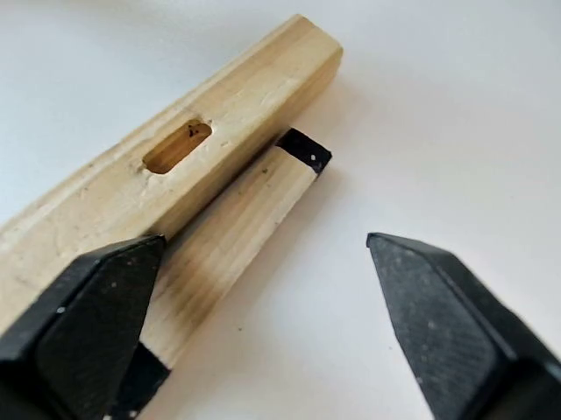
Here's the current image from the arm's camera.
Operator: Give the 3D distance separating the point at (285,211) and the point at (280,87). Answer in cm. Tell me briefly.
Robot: ~5.6 cm
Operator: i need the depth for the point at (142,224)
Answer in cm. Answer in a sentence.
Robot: I'd say 8.8 cm.
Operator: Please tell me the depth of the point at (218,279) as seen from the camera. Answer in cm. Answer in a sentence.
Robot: It's 9.7 cm away.
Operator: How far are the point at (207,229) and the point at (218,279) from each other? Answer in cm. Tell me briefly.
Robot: 2.0 cm or so.
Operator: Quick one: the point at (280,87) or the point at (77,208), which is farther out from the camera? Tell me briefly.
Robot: Looks like the point at (280,87).
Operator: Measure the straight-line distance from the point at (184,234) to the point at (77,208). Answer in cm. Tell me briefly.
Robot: Around 3.4 cm.
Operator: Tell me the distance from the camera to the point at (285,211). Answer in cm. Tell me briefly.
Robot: Close to 11.3 cm.
